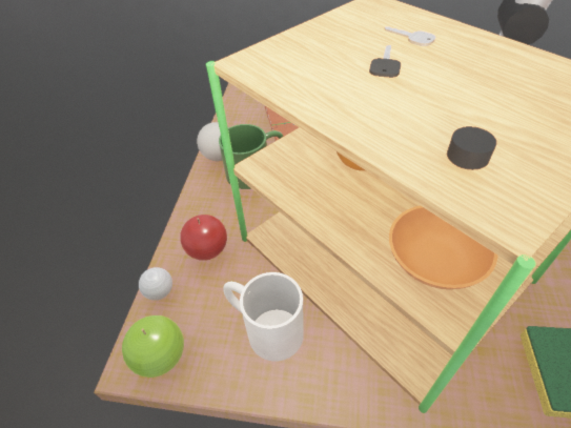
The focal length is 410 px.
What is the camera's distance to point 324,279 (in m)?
0.54

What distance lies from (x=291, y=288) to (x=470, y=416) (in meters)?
0.23

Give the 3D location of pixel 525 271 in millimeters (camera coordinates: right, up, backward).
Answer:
(136, -33, -231)

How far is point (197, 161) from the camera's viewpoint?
0.73m

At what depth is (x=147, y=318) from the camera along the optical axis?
464 millimetres

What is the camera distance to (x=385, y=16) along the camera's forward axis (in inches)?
17.65

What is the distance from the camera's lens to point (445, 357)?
468 millimetres

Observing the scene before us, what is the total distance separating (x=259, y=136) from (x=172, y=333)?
350 millimetres

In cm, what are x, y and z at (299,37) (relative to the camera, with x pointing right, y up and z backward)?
(1.4, 18.5, -42.5)

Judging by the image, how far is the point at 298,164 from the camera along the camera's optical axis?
495mm

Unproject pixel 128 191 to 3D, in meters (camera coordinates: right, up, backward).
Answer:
(-0.765, 0.108, -1.972)

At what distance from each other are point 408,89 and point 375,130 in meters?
0.07

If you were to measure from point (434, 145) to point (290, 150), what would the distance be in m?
0.24

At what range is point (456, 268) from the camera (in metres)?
0.38

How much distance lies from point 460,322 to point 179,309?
34.4cm

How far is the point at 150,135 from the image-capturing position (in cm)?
226.5

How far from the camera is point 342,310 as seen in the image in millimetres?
512

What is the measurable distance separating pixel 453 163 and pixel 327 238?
0.539 ft
